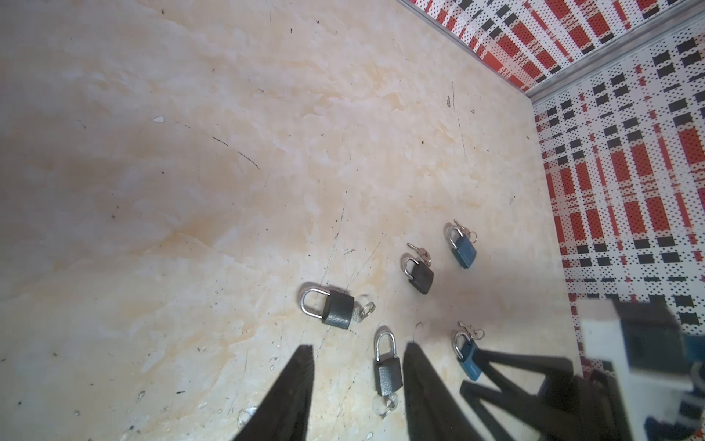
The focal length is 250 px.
(1) A hand sweeping in sideways from the left side of the frame would come level with which one first, the black padlock seen at [339, 308] or the blue padlock seen at [461, 245]? Return JSON.
Solution: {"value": "the black padlock"}
(2) If a person looks straight into the lens, is the black padlock seen at [339, 308] on their right side relative to the blue padlock seen at [461, 245]? Return JSON.
Solution: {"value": "yes"}
